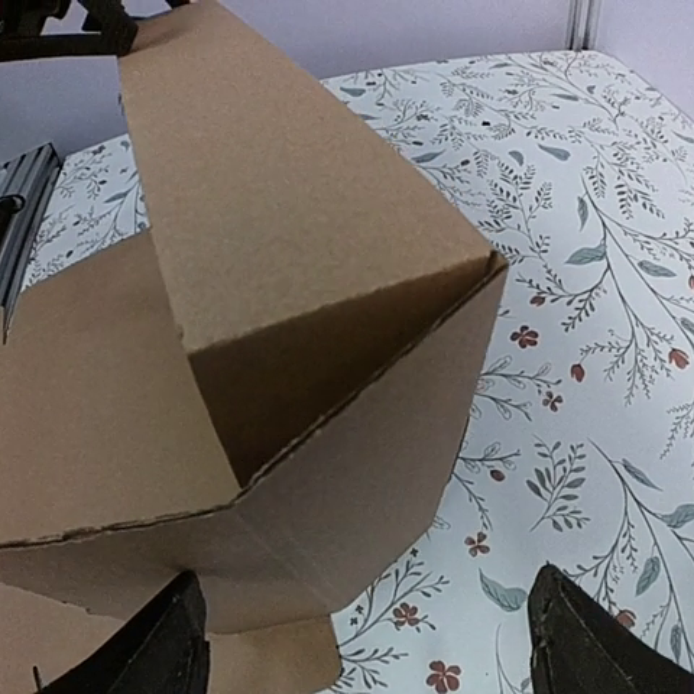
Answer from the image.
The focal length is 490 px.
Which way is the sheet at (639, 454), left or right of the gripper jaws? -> That's right.
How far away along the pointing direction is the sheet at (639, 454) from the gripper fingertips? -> 0.129 m forward.
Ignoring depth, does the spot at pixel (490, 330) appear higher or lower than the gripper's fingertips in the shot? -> The spot at pixel (490, 330) is higher in the shot.
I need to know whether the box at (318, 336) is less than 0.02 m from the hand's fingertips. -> nope
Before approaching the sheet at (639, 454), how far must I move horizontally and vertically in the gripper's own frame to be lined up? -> It's 0.155 m right and 0.070 m down in the gripper's frame.
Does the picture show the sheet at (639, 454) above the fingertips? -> Yep.
